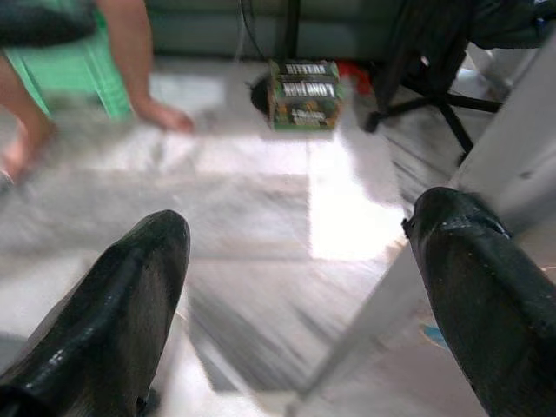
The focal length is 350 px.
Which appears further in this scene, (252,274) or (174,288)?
(252,274)

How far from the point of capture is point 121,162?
105.8cm

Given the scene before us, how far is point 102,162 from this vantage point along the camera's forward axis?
105.6 centimetres

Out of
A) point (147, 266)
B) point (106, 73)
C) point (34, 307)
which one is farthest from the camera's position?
point (106, 73)

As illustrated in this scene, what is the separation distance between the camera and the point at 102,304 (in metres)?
0.059

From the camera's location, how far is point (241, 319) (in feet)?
2.606

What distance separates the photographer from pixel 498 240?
71 millimetres

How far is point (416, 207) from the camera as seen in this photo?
114mm

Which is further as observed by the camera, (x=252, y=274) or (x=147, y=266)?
(x=252, y=274)

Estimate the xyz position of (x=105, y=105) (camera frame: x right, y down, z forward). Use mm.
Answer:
(-569, -328, 1152)

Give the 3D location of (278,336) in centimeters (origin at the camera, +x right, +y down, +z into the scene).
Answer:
(-0.1, 28.9, 77.5)

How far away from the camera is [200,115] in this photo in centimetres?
119.7

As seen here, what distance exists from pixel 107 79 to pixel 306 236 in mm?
767

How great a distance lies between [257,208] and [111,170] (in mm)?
454

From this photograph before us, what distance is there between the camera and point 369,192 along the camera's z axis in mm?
1016

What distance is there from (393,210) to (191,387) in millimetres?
666

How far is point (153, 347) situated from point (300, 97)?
1064 millimetres

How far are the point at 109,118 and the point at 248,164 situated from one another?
525 mm

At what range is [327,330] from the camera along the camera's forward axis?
78.6 centimetres

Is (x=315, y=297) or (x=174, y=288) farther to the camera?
(x=315, y=297)

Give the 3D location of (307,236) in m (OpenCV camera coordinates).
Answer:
(0.076, 0.082, 0.925)

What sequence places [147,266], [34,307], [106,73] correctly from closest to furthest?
1. [147,266]
2. [34,307]
3. [106,73]

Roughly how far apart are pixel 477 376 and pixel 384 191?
0.984m
